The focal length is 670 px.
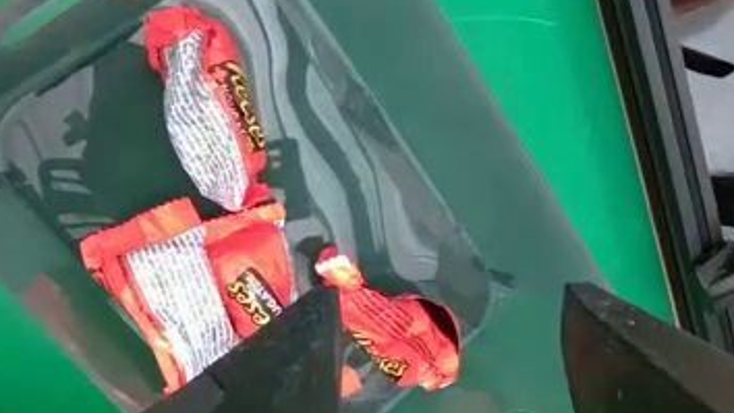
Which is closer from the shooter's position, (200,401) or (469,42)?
(200,401)

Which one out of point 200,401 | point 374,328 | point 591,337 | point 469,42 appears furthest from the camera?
point 469,42

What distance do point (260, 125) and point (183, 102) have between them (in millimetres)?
35

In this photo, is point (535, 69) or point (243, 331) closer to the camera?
point (243, 331)

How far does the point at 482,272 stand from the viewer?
0.917ft

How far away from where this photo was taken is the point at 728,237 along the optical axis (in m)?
0.32

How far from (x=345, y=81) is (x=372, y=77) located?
10 millimetres

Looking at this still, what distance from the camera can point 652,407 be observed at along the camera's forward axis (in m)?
0.08

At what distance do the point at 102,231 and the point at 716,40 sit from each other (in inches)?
43.97

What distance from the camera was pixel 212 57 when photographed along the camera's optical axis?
22.6 cm

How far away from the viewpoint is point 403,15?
7.71 inches

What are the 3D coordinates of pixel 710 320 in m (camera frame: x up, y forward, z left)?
(-0.053, 0.309, -0.160)

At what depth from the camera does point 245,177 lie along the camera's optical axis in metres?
0.23

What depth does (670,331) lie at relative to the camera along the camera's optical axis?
8.8cm

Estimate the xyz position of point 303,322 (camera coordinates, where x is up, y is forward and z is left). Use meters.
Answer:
(-0.016, 0.092, 0.009)

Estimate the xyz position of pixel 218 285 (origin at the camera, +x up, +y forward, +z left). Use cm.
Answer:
(-2.7, 23.2, 5.1)

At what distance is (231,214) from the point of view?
0.793ft

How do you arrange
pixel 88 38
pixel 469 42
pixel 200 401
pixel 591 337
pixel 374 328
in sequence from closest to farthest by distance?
1. pixel 200 401
2. pixel 591 337
3. pixel 88 38
4. pixel 374 328
5. pixel 469 42

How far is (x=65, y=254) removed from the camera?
237 mm

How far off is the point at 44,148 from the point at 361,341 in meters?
0.13

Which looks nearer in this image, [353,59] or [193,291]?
[193,291]

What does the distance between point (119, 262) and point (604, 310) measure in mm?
173

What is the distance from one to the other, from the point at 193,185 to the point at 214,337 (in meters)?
0.06
